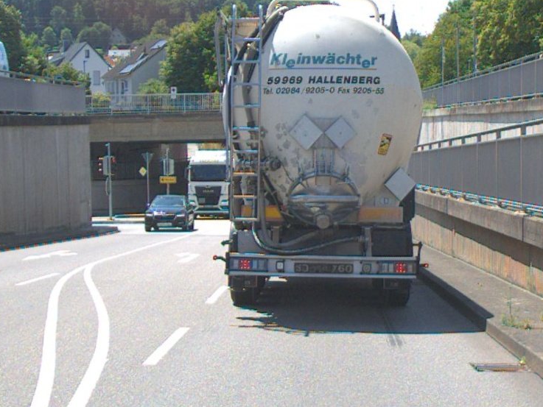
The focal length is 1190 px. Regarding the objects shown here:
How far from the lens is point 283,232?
1697 cm

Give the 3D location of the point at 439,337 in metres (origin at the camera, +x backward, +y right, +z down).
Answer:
(-12.96, 1.84, 1.40)

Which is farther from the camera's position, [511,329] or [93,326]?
[93,326]

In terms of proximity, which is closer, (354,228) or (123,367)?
(123,367)

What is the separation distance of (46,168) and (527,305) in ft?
99.0

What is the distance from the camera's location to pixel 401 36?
571 inches

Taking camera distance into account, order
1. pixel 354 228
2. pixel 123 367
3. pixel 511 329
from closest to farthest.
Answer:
pixel 123 367 → pixel 511 329 → pixel 354 228

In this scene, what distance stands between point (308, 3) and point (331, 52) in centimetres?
116

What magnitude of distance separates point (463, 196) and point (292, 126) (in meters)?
11.6

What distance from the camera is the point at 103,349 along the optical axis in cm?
1183

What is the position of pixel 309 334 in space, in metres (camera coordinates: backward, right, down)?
(-13.27, 0.43, 1.39)

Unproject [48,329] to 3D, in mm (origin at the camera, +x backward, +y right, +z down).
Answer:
(-13512, -2501, 1343)

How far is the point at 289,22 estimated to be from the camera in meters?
14.4

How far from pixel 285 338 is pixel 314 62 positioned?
128 inches

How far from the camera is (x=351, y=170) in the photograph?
1413 cm

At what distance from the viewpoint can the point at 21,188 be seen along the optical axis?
128 ft

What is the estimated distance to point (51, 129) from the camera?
43.5 m

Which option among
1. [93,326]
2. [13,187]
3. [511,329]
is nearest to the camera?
[511,329]

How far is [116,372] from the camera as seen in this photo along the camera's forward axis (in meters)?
10.3

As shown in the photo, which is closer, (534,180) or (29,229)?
(534,180)

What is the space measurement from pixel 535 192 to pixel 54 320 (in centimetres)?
703

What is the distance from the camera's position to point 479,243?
22.3 meters

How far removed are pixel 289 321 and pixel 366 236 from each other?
4.58 feet
